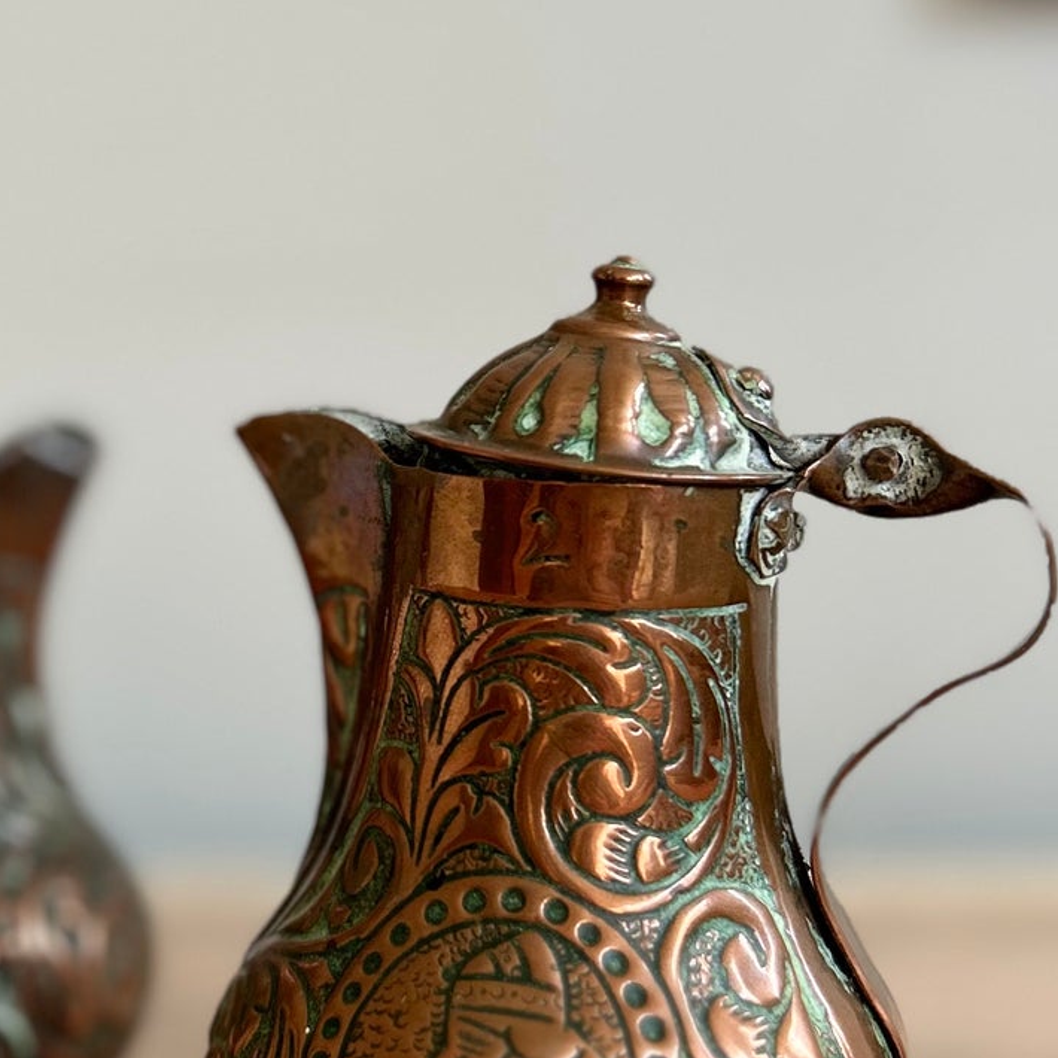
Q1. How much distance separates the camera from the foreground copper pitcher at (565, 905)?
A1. Looks like 30.7 cm.

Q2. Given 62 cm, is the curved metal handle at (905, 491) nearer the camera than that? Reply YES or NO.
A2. YES

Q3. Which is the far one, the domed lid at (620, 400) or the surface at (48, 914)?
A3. The surface at (48, 914) is farther.

